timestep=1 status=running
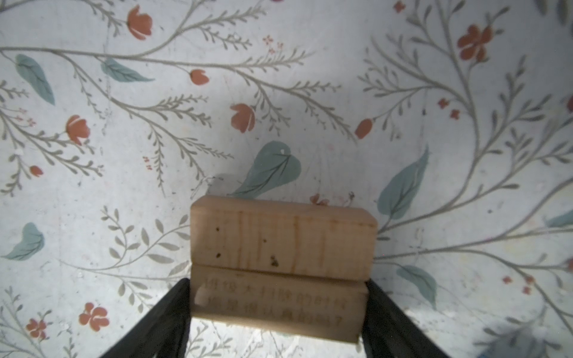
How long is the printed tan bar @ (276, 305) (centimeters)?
approximately 7.3cm
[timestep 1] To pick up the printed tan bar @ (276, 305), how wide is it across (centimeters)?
approximately 2.3cm
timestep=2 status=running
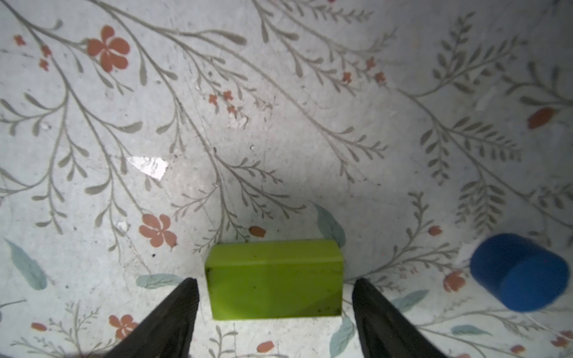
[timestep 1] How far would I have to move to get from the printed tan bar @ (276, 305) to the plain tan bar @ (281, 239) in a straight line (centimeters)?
approximately 2.7cm
